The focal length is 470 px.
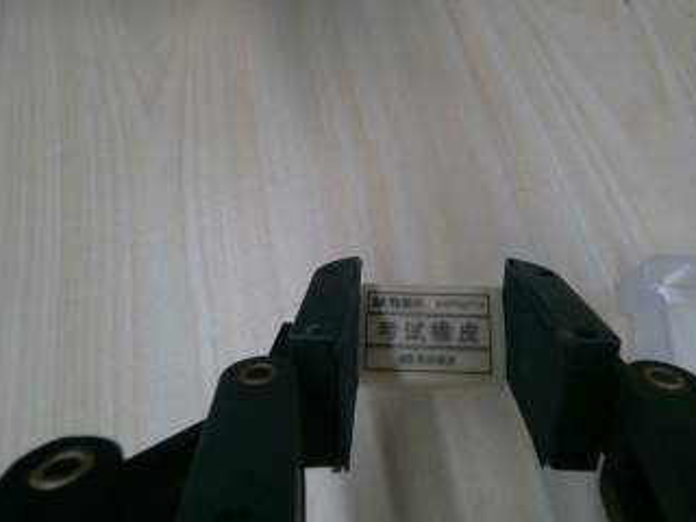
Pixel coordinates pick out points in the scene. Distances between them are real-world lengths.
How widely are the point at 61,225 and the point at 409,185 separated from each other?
118 mm

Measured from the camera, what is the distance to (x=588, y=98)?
171 millimetres

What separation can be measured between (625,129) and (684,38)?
5.6cm

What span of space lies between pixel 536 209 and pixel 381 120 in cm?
6.4

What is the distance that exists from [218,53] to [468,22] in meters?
0.101

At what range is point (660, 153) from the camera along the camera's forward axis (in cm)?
16.0

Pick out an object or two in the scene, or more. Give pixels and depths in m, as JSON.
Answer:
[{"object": "small pale eraser", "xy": [429, 336], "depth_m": 0.095}]

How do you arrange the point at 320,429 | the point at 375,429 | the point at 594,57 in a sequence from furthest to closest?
the point at 594,57
the point at 375,429
the point at 320,429

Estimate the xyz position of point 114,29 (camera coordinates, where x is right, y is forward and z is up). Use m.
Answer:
(-0.094, 0.198, 0.094)

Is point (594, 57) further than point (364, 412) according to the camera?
Yes

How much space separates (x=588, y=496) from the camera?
0.399 feet

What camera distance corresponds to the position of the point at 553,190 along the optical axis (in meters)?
0.157

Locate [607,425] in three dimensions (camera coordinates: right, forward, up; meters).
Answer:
(0.039, 0.068, -0.025)

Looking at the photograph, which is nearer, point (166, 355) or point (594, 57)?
point (166, 355)

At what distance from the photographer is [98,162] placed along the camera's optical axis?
0.174m

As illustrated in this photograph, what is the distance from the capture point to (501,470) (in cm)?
12.6

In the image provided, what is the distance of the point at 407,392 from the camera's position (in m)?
0.136

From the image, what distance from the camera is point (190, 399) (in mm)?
140
